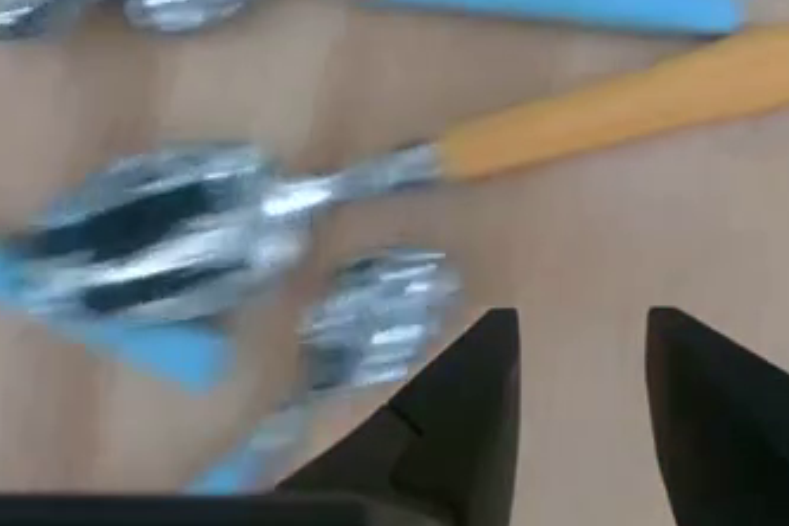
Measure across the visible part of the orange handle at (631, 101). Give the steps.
True size ~ 1.5 cm
Edges: (623, 74), (641, 136)
Size in the image = sqrt((641 - 623)**2 + (136 - 74)**2) = 65 px
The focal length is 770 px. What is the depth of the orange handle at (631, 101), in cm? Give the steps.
Distance = focal length * true size / size in the image = 770 * 1.5 / 65 = 17.8 cm
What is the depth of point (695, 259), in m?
0.190
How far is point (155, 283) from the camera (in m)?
0.170
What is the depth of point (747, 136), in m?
0.188
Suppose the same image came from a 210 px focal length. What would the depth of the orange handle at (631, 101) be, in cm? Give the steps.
Distance = focal length * true size / size in the image = 210 * 1.5 / 65 = 4.8 cm
